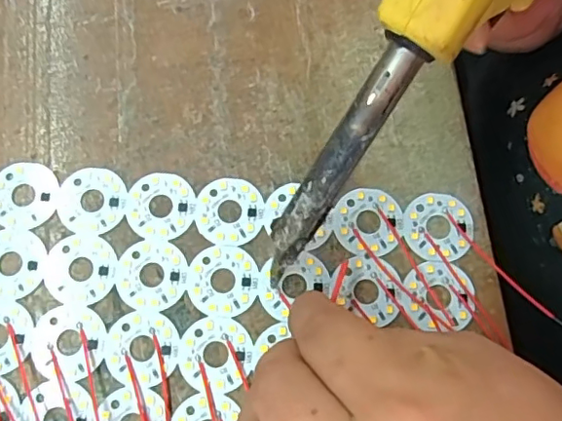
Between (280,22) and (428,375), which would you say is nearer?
(428,375)

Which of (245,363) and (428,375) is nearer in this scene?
(428,375)

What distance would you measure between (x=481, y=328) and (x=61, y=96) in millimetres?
215

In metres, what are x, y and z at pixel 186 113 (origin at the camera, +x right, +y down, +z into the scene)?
(-0.044, -0.045, 0.258)

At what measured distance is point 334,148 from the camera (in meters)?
0.198

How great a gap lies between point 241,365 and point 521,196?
0.150 metres

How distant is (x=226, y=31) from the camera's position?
0.884 feet

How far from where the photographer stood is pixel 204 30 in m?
0.269

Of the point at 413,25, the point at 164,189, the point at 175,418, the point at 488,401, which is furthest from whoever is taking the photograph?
the point at 164,189

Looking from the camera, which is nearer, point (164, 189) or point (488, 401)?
point (488, 401)

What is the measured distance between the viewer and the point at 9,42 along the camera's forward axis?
0.263 metres

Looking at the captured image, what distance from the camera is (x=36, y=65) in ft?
0.858

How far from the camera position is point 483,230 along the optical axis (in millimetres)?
247

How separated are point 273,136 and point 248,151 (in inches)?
0.52

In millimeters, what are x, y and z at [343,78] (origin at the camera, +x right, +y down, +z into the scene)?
(30, -63, 265)

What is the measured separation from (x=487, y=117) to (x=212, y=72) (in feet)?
0.455

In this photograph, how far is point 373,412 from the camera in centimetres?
15.0

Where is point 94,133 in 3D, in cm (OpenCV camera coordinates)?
(-8.6, -3.6, 25.4)

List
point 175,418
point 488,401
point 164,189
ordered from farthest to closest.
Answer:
1. point 164,189
2. point 175,418
3. point 488,401

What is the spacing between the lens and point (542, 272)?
0.262m

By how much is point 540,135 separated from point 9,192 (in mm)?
236

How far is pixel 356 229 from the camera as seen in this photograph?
0.807 feet

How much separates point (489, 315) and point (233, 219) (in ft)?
0.383
